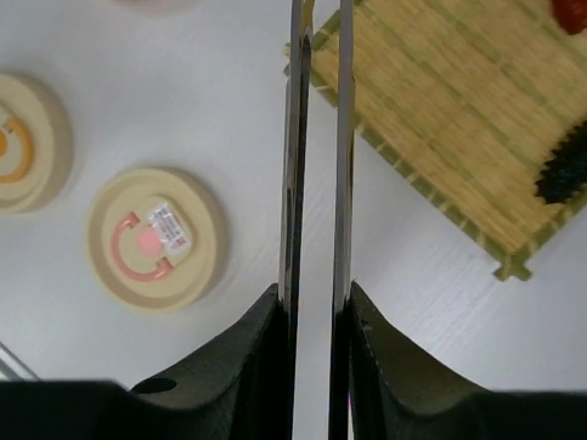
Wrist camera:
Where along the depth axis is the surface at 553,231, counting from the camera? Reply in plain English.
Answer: Looks like 0.299 metres.
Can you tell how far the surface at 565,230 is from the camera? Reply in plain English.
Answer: It's roughly 0.311 metres from the lens.
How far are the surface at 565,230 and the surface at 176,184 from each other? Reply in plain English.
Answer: Close to 0.280 metres.
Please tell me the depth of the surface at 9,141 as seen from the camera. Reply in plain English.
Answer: It's 0.401 metres away.
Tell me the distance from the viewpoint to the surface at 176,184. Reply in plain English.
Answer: 0.366 metres, roughly.
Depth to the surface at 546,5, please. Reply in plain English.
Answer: The surface at 546,5 sits about 0.299 metres away.
